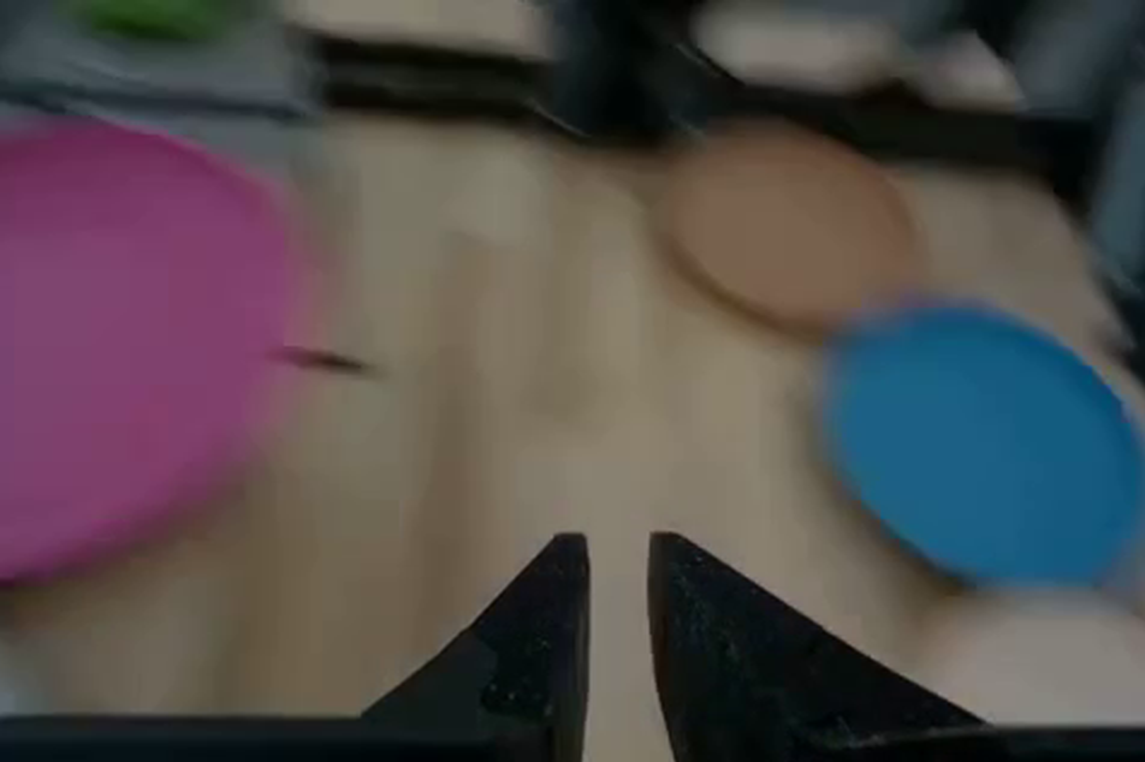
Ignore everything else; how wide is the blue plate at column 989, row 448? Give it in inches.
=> 7.8
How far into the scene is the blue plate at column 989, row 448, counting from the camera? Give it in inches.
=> 18.6
